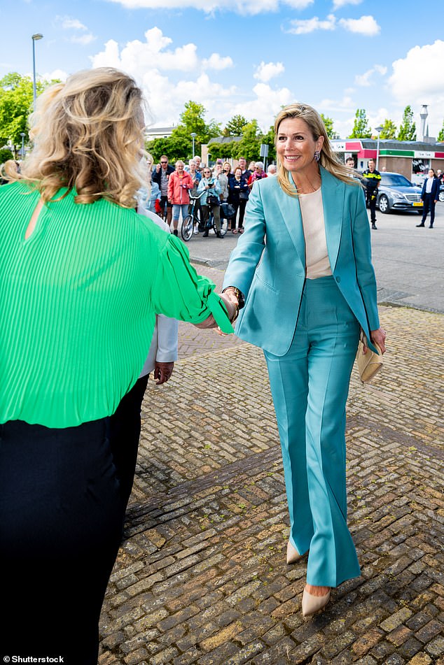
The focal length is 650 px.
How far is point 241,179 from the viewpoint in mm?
18109

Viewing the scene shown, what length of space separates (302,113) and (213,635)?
7.68 ft

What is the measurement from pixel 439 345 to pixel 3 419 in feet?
22.0

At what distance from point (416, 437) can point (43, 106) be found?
3942mm

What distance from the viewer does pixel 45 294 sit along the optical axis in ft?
4.78

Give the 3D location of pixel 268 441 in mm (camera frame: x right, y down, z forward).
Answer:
(338, 793, 4707)

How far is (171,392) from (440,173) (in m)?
38.5

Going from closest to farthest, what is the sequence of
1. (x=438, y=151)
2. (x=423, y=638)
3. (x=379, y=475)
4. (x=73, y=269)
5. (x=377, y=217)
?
(x=73, y=269) < (x=423, y=638) < (x=379, y=475) < (x=377, y=217) < (x=438, y=151)

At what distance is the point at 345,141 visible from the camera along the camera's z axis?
57250 millimetres

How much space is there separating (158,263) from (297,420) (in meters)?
1.68

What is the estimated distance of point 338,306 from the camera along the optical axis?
118 inches

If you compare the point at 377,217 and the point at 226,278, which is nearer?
the point at 226,278

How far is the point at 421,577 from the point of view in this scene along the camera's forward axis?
3135mm

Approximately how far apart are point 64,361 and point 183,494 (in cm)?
262

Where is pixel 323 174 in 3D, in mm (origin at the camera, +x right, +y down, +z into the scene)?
(483, -751, 3076)

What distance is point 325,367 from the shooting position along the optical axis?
296 cm

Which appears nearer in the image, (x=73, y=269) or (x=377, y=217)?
(x=73, y=269)

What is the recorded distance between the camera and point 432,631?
2.76 m

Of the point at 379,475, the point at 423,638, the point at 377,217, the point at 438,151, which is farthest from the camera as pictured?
the point at 438,151

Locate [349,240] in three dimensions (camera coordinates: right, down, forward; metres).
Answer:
(0.59, -0.43, 3.00)

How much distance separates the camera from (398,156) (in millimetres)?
57094

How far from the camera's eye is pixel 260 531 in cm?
354

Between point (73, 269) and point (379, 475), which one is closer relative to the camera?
point (73, 269)
